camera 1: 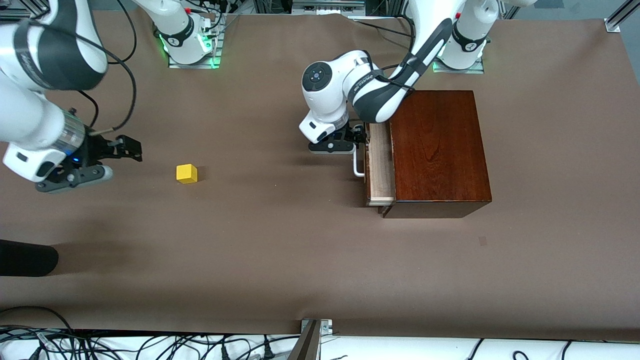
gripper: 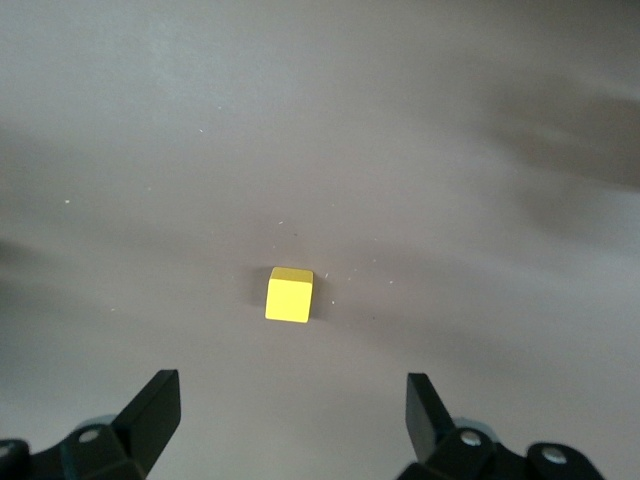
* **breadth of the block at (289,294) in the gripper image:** 0.053 meters.
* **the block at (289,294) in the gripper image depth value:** 0.443 meters.
